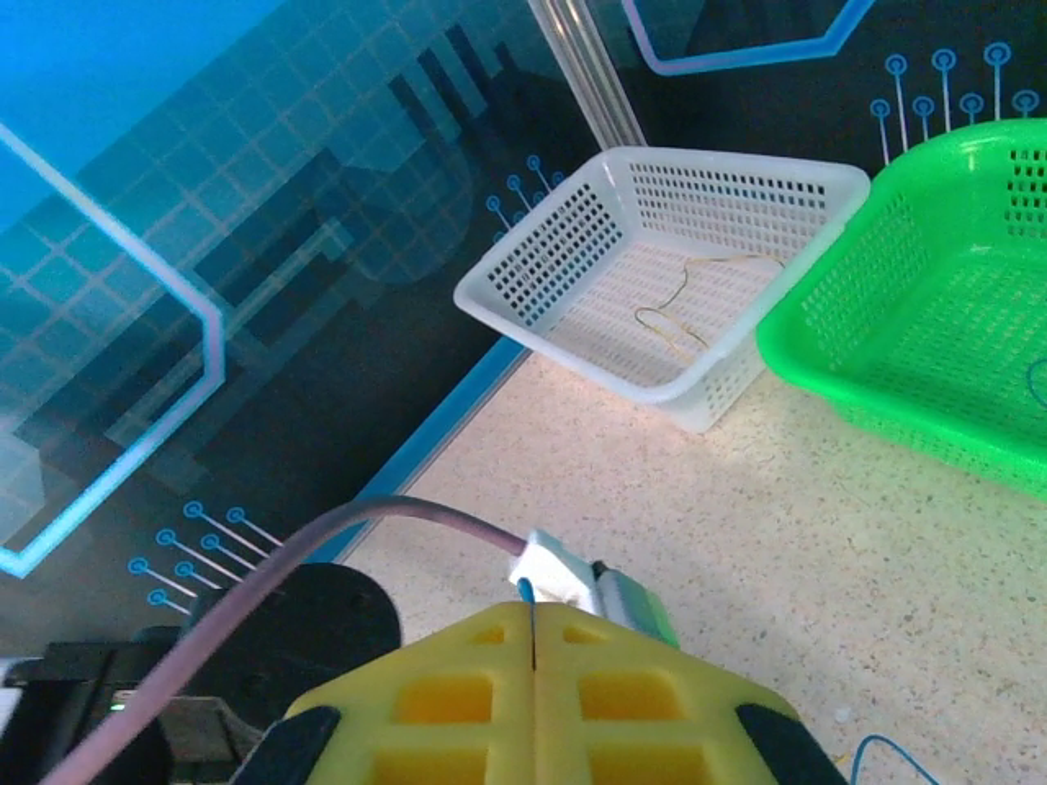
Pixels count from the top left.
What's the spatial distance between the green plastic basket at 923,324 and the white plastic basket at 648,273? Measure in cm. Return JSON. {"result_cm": 28.9}
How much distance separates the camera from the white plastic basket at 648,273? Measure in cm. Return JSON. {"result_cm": 71.2}
